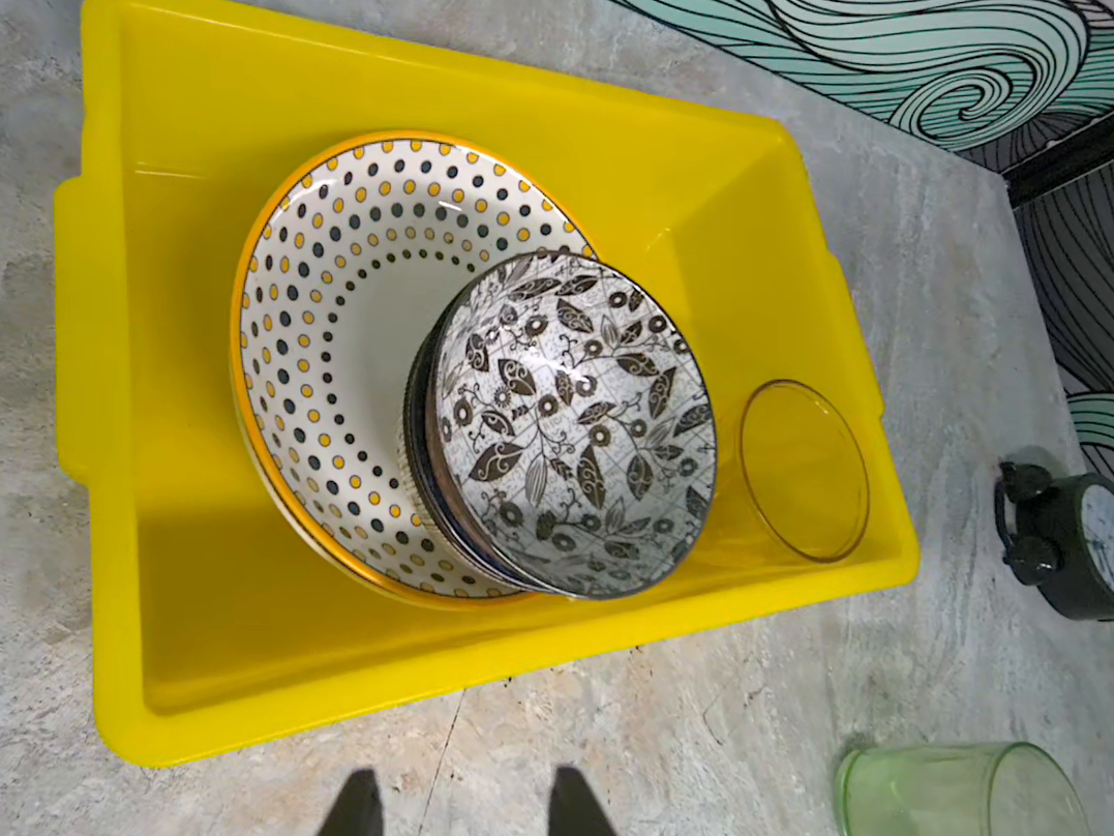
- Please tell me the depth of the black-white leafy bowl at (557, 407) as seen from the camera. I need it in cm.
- approx. 29.6 cm
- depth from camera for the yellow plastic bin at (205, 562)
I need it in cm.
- approx. 28.8 cm
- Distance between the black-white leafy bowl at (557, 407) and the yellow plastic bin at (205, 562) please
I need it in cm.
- approx. 15.8 cm
